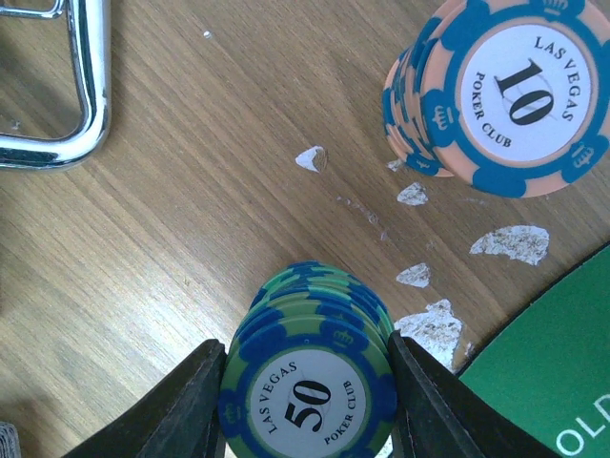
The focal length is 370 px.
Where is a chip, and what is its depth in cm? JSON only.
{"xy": [308, 388], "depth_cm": 8.1}
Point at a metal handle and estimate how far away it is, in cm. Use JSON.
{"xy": [26, 153], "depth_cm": 10.0}
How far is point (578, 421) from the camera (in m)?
0.13
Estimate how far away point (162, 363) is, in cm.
12.7
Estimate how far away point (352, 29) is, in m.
0.12
